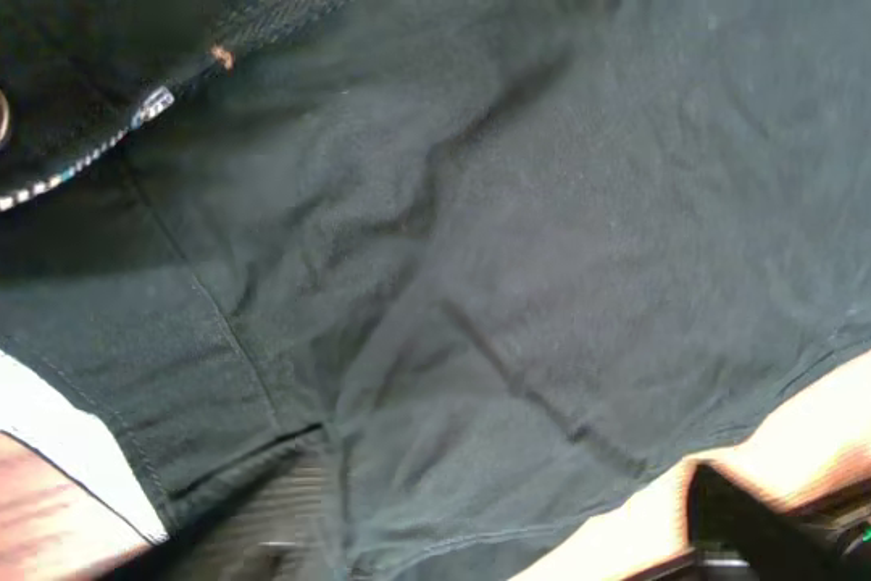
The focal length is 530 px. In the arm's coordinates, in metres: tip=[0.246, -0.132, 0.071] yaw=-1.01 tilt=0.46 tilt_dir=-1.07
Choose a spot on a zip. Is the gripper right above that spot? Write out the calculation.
Zip: pixel (83, 162)
Going straight down, the gripper lands at: (382, 285)
Error right in the image: about -0.063 m
Error up in the image: about 0.046 m
Image right, in the arm's axes = (cos(yaw), sin(yaw)) = (cos(-1.01), sin(-1.01)) = (0.532, -0.847)
Image up, in the arm's axes = (-sin(yaw), cos(yaw)) = (0.847, 0.532)
Move = error right * image right + error up * image up = -0.063 * (0.532, -0.847) + 0.046 * (0.847, 0.532) = (0.005, 0.078) m
Target = tip + move = (0.246, -0.132) + (0.005, 0.078) = (0.251, -0.054) m
Length of the move = sqrt(0.005^2 + 0.078^2) = 0.078 m
Lined up (within 0.02 m)? 0.078 >= 0.02, so no
